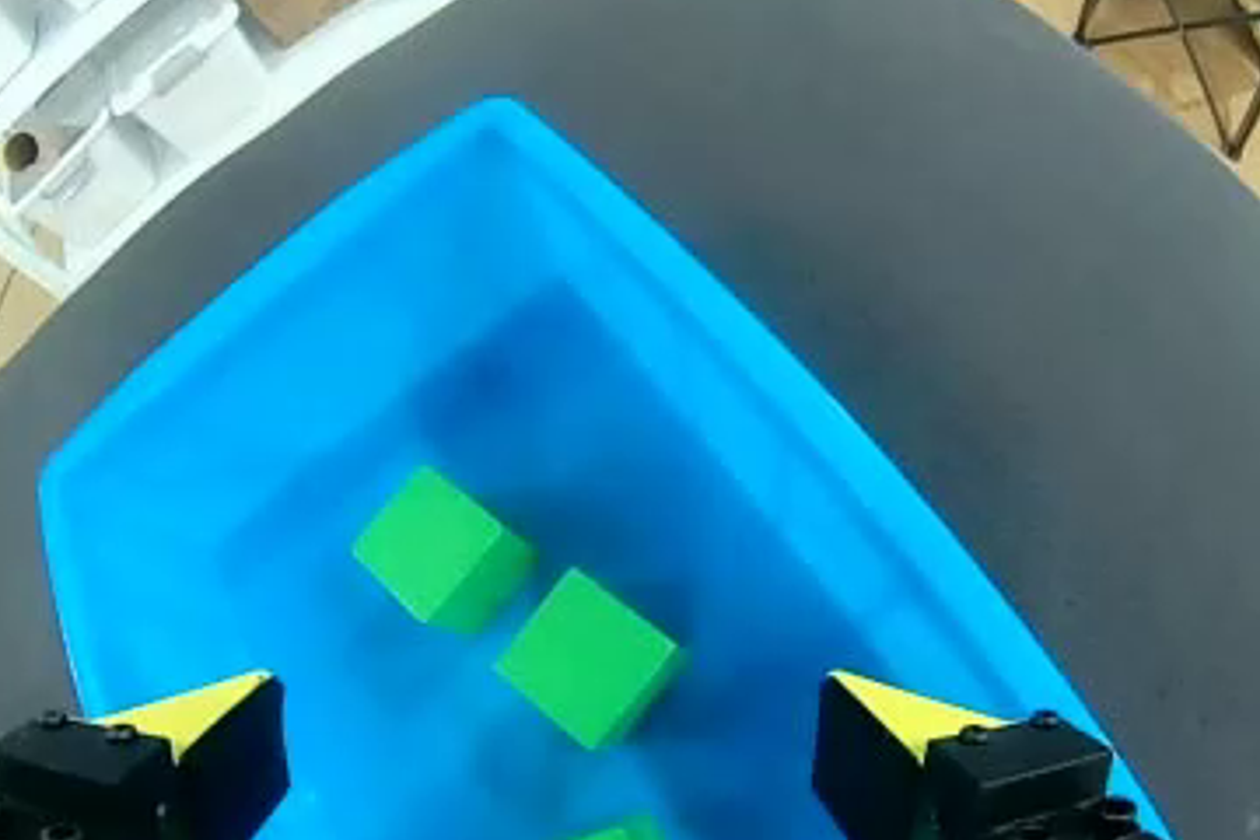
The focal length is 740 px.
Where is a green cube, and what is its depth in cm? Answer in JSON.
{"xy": [589, 659], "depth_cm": 15.3}
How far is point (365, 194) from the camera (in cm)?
17.4
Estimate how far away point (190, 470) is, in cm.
19.6
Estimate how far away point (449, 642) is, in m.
0.194
